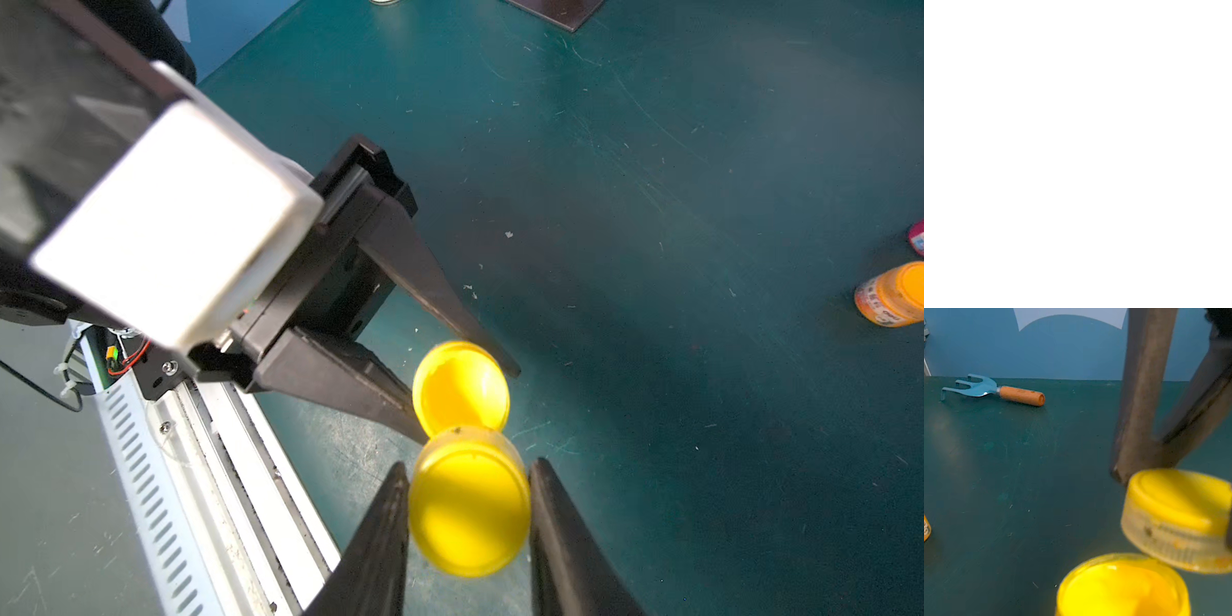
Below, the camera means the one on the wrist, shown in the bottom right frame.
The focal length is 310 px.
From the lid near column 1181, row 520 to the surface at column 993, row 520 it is 0.288 m.
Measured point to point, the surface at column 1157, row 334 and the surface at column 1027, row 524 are 0.267 m apart.
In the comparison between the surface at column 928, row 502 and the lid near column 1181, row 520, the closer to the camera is the lid near column 1181, row 520.
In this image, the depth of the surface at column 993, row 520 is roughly 0.334 m.
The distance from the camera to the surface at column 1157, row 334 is 0.084 m.
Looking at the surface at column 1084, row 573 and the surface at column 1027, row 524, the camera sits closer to the surface at column 1084, row 573.
